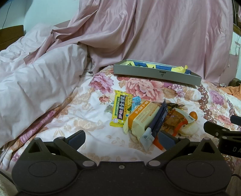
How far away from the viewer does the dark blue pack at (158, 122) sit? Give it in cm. 26.9
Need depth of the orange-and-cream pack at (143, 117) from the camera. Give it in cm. 26.0
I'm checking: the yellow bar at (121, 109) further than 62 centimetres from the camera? nope
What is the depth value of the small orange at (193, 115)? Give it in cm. 30.9
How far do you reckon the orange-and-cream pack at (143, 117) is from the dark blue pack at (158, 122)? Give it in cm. 4.4
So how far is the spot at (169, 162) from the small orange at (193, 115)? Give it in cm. 32.6
